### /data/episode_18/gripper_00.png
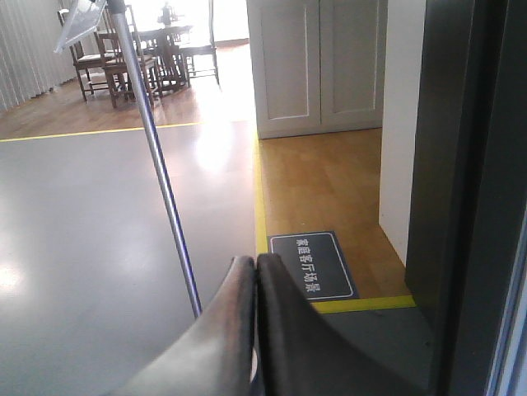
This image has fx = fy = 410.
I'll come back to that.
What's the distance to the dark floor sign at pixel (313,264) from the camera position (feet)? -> 5 ft
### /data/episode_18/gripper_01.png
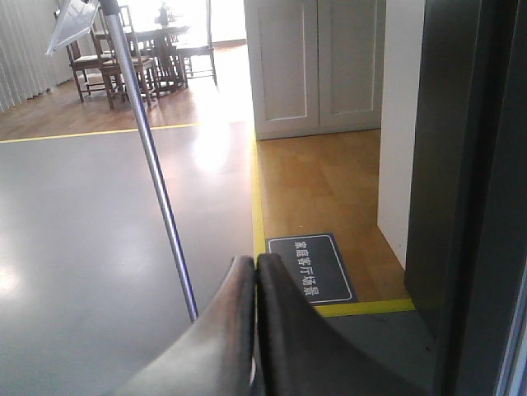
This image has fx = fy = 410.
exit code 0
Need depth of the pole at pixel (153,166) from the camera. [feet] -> 3 ft
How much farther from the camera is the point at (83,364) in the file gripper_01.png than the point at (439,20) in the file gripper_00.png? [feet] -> 1 ft
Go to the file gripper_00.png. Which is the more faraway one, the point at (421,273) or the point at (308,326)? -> the point at (421,273)
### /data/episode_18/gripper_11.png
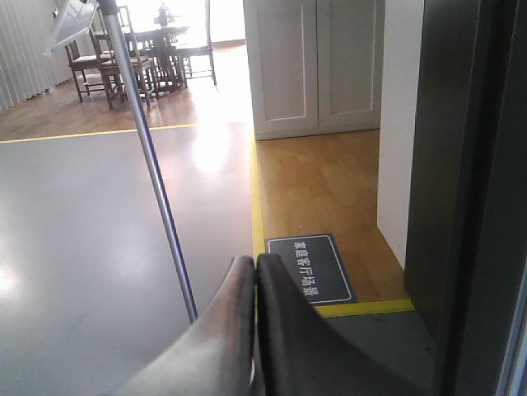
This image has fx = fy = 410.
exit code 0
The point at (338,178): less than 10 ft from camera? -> yes
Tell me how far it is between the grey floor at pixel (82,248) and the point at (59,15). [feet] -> 5 ft
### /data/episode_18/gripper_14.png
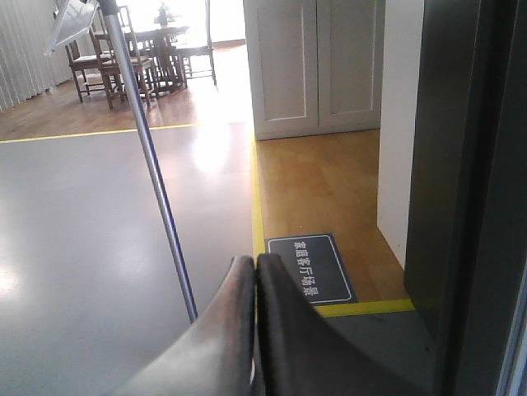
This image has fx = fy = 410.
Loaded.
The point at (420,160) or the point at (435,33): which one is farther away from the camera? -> the point at (420,160)
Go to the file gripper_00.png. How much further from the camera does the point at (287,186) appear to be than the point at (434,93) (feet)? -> 4 ft
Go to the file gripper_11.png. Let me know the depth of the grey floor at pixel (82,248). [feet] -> 6 ft
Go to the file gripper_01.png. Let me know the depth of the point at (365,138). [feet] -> 9 ft
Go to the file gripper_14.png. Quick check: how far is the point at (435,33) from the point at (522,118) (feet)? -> 3 ft
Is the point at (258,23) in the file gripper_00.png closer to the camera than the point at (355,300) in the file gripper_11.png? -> no
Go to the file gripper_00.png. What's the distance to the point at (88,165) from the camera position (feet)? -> 10 ft
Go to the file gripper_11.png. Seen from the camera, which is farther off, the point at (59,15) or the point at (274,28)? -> the point at (274,28)
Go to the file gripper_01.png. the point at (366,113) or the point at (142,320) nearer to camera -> the point at (142,320)
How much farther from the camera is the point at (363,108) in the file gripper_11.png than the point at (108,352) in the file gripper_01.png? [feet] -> 5 ft
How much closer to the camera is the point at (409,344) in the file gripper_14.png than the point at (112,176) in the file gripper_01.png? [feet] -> 5 ft
